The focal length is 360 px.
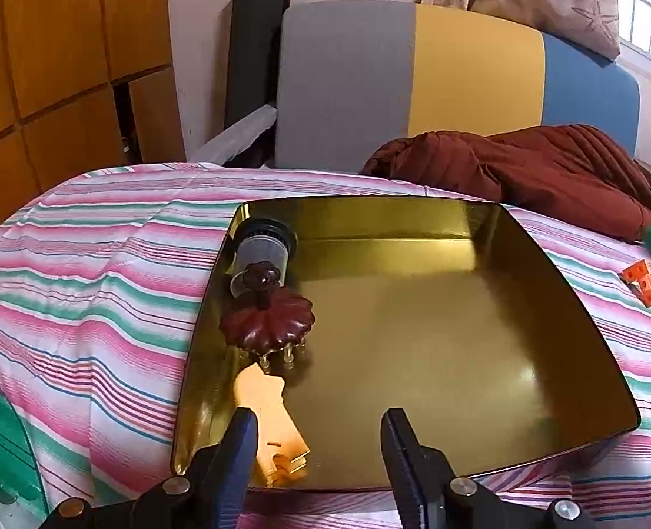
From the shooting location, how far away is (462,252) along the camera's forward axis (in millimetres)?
369

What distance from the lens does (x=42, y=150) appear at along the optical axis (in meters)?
0.673

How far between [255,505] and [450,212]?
32.7cm

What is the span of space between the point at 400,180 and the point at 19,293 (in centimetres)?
53.7

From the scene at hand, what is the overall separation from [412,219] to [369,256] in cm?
6.2

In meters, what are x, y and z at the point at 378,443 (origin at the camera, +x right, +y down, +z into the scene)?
(0.034, 0.110, 0.202)

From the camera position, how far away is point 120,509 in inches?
2.40

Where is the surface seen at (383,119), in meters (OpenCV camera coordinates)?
(0.159, -0.407, 0.942)

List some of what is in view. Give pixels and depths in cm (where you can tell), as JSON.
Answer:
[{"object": "orange block", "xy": [640, 278]}, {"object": "striped bedspread", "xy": [92, 321], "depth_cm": 26.8}, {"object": "grey-and-black cylinder", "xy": [262, 254]}]

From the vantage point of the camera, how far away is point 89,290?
0.321 metres

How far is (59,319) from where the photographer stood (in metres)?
0.291

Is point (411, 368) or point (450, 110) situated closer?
point (411, 368)

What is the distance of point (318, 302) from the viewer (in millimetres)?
306

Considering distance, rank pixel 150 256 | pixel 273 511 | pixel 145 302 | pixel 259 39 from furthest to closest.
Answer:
pixel 259 39 → pixel 150 256 → pixel 145 302 → pixel 273 511

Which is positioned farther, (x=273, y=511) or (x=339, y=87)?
(x=339, y=87)

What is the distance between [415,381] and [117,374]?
224 mm

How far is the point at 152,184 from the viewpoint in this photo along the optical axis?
538 millimetres

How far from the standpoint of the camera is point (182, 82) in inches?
49.12
